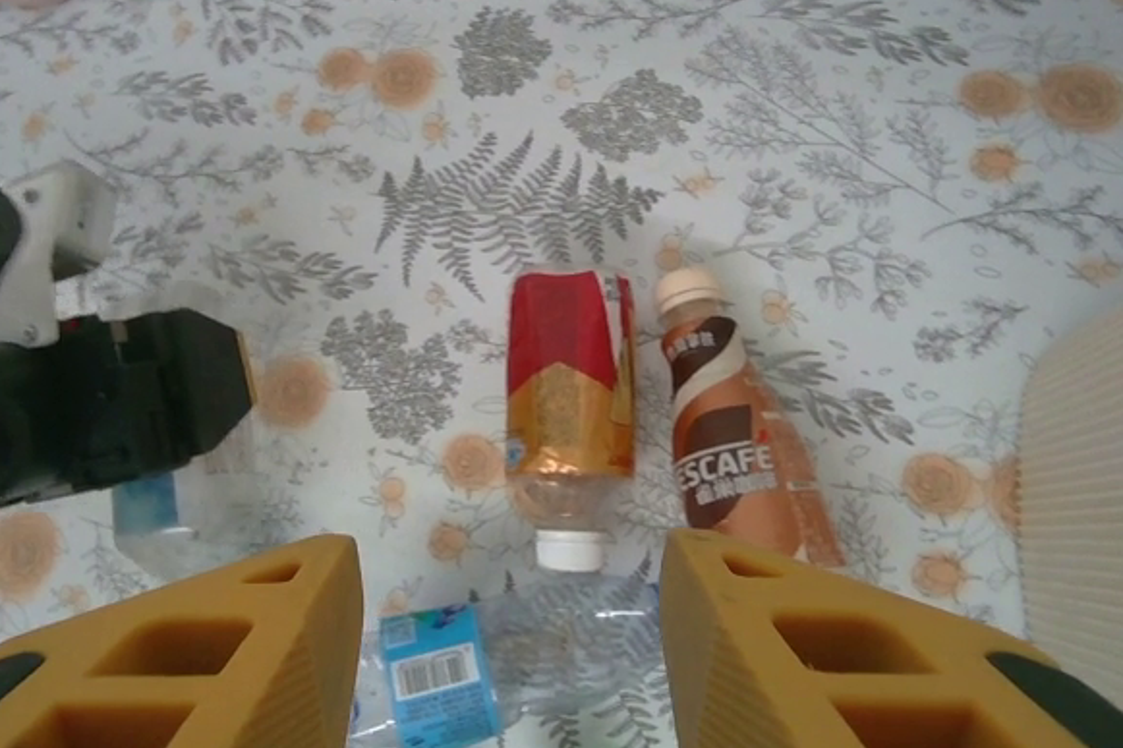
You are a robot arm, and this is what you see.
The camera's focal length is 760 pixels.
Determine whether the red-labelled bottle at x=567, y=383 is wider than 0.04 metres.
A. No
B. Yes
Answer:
B
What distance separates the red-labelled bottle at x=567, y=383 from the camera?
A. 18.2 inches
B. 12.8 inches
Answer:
B
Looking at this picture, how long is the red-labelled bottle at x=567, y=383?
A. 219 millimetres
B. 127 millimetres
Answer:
B
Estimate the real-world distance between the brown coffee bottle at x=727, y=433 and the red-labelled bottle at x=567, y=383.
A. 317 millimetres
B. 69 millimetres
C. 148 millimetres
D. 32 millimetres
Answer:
B
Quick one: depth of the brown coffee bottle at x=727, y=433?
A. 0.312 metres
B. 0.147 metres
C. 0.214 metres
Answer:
A
